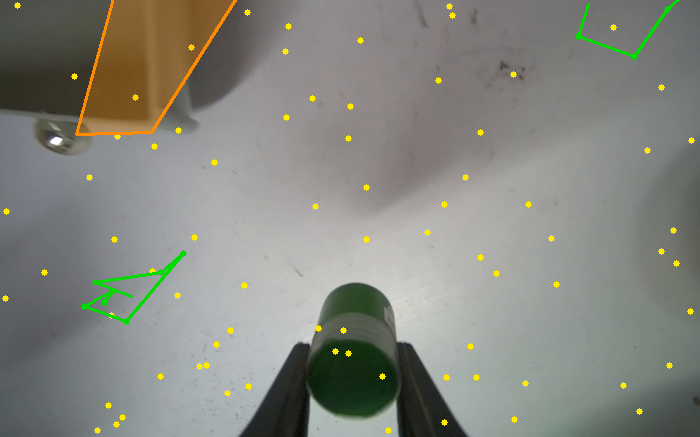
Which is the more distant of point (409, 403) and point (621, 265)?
Point (621, 265).

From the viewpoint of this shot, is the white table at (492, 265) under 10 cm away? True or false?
False.

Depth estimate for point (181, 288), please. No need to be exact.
Roughly 22 cm.

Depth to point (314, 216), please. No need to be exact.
Roughly 19 cm.

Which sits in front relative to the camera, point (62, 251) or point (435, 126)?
Point (435, 126).

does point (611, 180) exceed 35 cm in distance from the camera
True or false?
False.

